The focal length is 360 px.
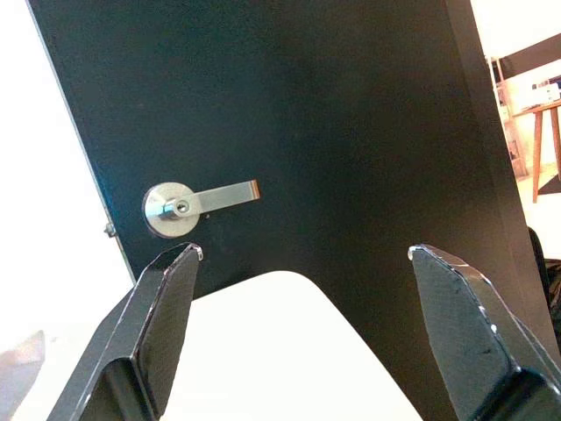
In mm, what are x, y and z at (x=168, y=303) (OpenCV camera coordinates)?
(-27, 22, 82)

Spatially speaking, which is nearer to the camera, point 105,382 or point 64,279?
point 105,382

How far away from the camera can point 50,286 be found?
1.373 ft

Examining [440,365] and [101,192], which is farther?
[101,192]

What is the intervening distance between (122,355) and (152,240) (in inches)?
14.86

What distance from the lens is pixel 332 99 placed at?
0.52m

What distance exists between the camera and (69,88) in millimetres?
394

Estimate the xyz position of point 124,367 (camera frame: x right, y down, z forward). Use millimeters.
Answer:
(-30, 29, 66)

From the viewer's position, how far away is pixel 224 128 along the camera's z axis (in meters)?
0.45

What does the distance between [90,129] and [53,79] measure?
8.4 cm

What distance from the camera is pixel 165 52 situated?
0.42 meters

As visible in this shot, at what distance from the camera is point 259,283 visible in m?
0.43

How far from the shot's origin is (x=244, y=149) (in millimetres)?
464

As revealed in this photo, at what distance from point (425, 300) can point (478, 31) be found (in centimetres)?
73.2

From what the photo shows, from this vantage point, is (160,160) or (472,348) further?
(160,160)

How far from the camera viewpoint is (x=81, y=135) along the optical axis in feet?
1.31

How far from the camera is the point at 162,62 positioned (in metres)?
0.42

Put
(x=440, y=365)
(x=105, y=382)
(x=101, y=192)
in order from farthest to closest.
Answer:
(x=101, y=192)
(x=440, y=365)
(x=105, y=382)

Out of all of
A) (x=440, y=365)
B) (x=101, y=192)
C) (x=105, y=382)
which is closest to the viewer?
(x=105, y=382)

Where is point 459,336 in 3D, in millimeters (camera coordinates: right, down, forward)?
(40, 29, 80)

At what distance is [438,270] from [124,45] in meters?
0.44

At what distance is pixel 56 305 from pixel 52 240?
0.08m

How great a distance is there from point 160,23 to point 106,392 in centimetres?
45.3
